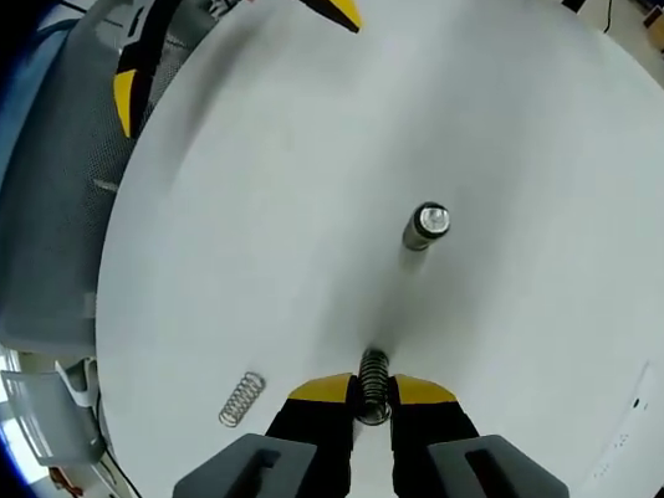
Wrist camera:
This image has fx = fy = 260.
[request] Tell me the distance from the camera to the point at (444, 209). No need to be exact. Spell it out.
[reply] nine centimetres
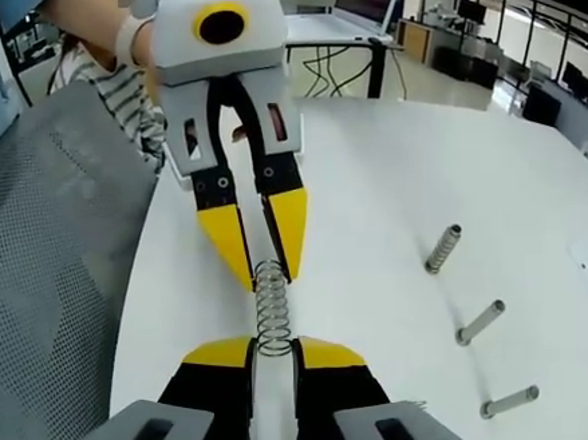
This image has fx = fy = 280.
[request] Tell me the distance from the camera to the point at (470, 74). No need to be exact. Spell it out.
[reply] three hundred fifty-nine centimetres
